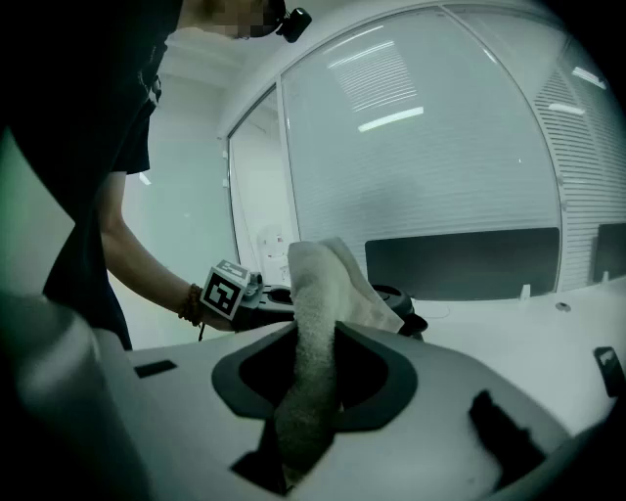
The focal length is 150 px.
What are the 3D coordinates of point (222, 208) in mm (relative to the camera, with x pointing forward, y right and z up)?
(1331, -949, 434)

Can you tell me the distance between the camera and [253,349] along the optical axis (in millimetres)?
61

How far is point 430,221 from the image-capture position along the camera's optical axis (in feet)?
1.529

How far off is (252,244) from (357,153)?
1591 mm

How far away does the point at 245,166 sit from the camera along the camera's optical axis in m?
1.403

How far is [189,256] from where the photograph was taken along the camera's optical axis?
43.96 inches

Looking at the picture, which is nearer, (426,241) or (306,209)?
(426,241)

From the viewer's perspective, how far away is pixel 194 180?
45.57 inches

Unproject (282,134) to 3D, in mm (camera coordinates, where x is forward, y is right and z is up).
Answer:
(794, -214, 755)

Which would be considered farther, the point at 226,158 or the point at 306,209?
the point at 226,158

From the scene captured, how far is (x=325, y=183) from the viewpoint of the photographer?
69.6 cm

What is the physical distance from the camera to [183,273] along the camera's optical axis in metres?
1.075

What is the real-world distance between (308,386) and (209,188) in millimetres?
1766

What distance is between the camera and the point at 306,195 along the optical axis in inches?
30.31

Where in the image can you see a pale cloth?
(319, 285)

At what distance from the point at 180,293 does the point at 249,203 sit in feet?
5.664

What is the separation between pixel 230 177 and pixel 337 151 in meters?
1.378
